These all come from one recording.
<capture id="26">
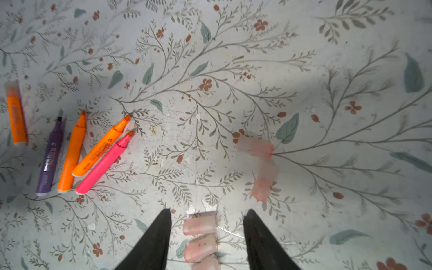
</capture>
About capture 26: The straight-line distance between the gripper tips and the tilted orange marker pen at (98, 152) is 0.201 m.
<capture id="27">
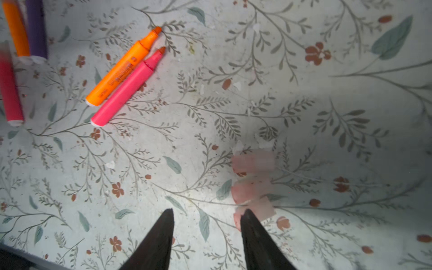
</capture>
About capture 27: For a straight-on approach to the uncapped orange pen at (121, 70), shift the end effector 0.097 m to the left and 0.069 m up.
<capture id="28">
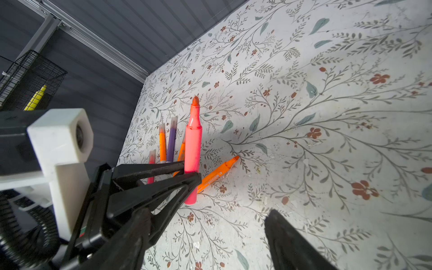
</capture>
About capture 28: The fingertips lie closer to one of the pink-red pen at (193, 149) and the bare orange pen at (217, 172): the pink-red pen.
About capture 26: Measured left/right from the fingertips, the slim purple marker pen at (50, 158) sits 0.255 m to the left.
